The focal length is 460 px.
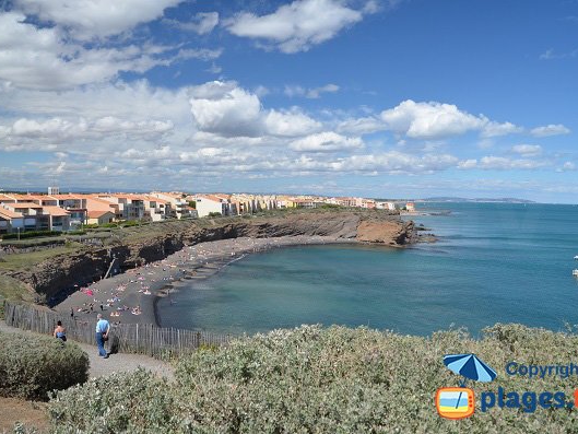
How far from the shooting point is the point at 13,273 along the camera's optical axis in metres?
35.1

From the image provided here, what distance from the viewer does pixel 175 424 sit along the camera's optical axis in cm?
540

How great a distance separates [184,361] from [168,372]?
7133mm

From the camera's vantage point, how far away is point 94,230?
66.5 m

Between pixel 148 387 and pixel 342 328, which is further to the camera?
pixel 342 328

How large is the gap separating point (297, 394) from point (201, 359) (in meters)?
2.08

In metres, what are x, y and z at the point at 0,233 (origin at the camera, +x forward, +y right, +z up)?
(59.30, -36.86, -2.11)

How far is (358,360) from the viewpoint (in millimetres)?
7527

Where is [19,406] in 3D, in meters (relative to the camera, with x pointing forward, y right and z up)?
(9.03, -5.26, -3.69)

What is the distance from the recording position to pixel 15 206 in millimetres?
65140

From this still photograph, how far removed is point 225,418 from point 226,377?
1.37 metres

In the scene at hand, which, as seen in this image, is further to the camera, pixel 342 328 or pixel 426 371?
pixel 342 328

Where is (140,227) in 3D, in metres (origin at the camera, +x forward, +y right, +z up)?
(73.50, -23.66, -1.76)

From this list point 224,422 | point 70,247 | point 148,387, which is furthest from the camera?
point 70,247

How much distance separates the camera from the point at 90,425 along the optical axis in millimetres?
5311

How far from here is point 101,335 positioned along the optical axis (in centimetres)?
1573

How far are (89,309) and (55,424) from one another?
32.8m

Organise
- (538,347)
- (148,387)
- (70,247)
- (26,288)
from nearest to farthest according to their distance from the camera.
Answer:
(148,387)
(538,347)
(26,288)
(70,247)

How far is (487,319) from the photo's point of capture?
125 feet

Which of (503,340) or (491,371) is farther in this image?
(503,340)

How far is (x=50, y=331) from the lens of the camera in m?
18.2

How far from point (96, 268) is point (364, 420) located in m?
50.3

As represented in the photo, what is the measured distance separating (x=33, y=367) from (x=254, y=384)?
19.2ft
